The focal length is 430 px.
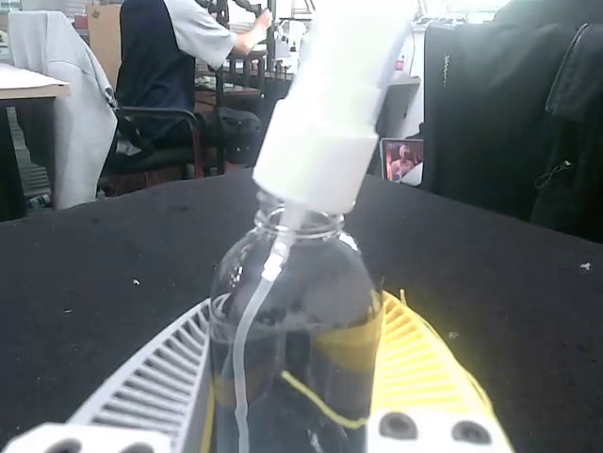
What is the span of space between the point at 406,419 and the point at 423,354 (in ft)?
0.07

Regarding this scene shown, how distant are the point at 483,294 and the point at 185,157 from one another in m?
1.91

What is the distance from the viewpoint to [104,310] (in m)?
0.27

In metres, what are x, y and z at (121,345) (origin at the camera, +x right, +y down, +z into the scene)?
(-0.094, 0.069, 0.239)

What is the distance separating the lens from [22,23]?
156.8 cm

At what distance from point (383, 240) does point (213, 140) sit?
1.80 meters

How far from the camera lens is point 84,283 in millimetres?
292

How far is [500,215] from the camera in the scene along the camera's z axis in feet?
1.47

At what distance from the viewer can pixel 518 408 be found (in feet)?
0.70

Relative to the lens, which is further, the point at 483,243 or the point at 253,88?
the point at 253,88

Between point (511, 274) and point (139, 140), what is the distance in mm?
1873

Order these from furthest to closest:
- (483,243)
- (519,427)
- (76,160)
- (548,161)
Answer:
(76,160) → (548,161) → (483,243) → (519,427)

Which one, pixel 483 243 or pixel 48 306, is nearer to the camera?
pixel 48 306

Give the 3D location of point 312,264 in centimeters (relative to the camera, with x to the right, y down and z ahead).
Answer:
(0.4, 0.9, 9.2)

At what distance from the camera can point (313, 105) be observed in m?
0.08

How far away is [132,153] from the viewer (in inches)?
76.86

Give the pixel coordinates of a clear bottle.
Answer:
(293, 322)

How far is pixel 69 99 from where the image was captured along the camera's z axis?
5.103ft
